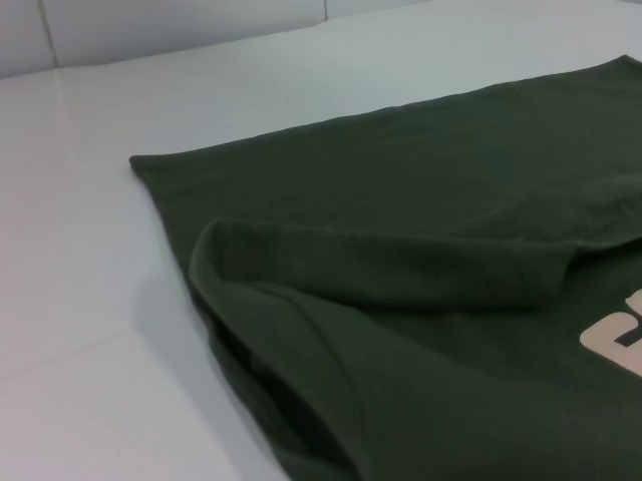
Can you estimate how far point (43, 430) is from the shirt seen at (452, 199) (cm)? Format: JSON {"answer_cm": 28.6}
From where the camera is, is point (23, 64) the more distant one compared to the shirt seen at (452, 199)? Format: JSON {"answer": true}
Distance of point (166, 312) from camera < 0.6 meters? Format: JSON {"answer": true}
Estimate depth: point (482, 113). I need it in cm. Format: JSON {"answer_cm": 56.0}
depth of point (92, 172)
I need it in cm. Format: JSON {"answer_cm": 50.8}
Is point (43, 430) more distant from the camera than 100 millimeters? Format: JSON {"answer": true}
